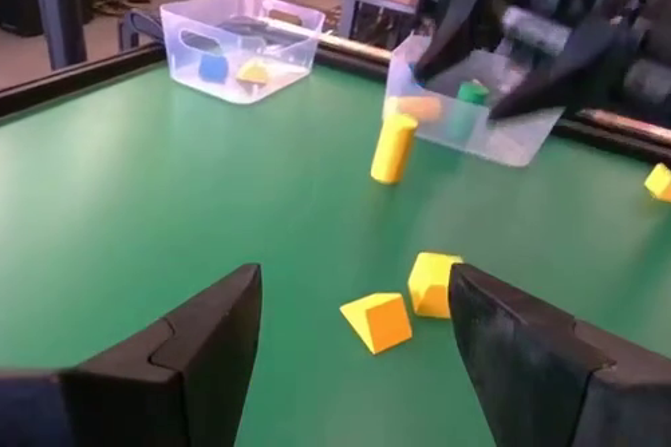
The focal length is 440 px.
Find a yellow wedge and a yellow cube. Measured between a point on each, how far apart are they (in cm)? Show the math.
Yellow wedge: pixel (377, 320), depth ≈ 26.2 cm
Yellow cube: pixel (434, 284), depth ≈ 27.4 cm
Difference in the image plane ≈ 4.3 cm
Depth difference = 27.4 - 26.2 = 1.2 cm
Total distance = sqrt(difference in the image plane^2 + depth difference^2) = sqrt(4.3^2 + 1.2^2) = 4.5 cm
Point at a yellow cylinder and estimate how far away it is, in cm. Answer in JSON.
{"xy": [394, 149], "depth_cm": 40.1}
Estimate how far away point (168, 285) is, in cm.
28.0
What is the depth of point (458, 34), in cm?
27.8
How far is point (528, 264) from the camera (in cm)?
35.5
